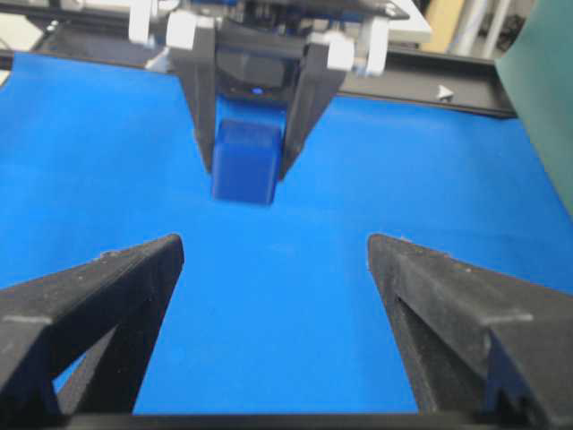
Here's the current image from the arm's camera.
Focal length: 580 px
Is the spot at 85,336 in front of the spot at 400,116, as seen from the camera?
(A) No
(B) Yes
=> B
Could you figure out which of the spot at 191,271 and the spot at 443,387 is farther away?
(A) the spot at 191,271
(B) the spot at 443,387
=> A
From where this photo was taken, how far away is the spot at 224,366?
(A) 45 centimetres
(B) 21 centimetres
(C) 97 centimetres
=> A
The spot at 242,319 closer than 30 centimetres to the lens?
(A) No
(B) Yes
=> A
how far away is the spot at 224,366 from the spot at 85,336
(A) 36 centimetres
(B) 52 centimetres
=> A
